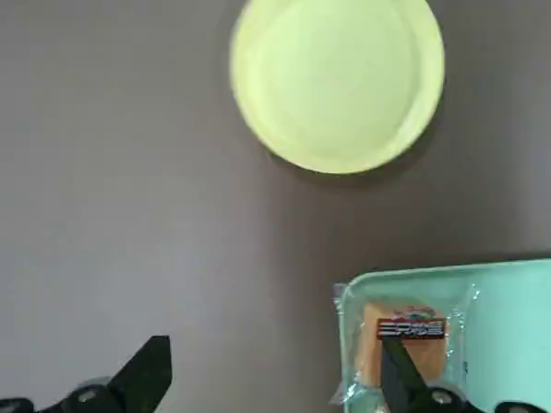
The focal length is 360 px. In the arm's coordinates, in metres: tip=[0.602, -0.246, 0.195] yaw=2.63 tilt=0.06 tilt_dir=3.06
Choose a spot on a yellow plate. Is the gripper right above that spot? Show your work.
Yellow plate: at (337, 83)
Going straight down, the gripper lands at: (280, 258)
Error right in the picture ≈ 0.053 m
Error up in the picture ≈ 0.164 m
Picture right, in the arm's axes = (cos(yaw), sin(yaw)) = (cos(2.63), sin(2.63)) = (-0.872, 0.490)
Picture up, in the arm's axes = (-sin(yaw), cos(yaw)) = (-0.490, -0.872)
Move = error right · picture right + error up · picture up = 0.053 · (-0.872, 0.490) + 0.164 · (-0.490, -0.872) = (-0.127, -0.117) m
Target = tip + move = (0.602, -0.246) + (-0.127, -0.117) = (0.475, -0.363) m
Length of the move = √((-0.127)² + (-0.117)²) = 0.173 m
Lined up (within 0.02 m)? 0.173 ≥ 0.02, so no
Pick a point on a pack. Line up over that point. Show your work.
Pack: at (427, 355)
Going straight down, the gripper lands at: (280, 258)
Error right in the picture ≈ 0.130 m
Error up in the picture ≈ -0.080 m
Picture right, in the arm's axes = (cos(yaw), sin(yaw)) = (cos(2.63), sin(2.63)) = (-0.872, 0.490)
Picture up, in the arm's axes = (-sin(yaw), cos(yaw)) = (-0.490, -0.872)
Move = error right · picture right + error up · picture up = 0.130 · (-0.872, 0.490) + (-0.080) · (-0.490, -0.872) = (-0.074, 0.133) m
Target = tip + move = (0.602, -0.246) + (-0.074, 0.133) = (0.528, -0.113) m
Length of the move = √((-0.074)² + 0.133²) = 0.152 m
Already lined up (within 0.02 m)? 0.152 ≥ 0.02, so no
